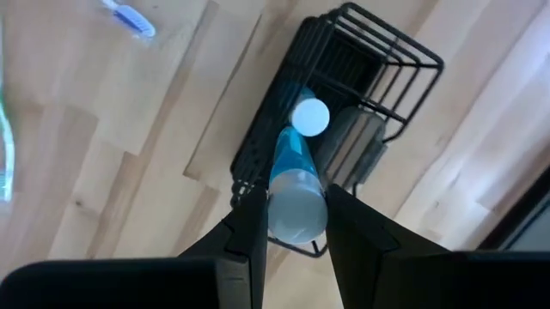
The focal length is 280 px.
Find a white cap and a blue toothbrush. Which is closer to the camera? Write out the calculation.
White cap: pixel (310, 117), depth ≈ 17.4 cm
Blue toothbrush: pixel (134, 22), depth ≈ 21.5 cm
Depths: 17.4 < 21.5
Closer to the camera: white cap
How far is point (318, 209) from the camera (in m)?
0.095
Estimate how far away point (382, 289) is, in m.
0.061
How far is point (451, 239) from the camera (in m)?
0.341
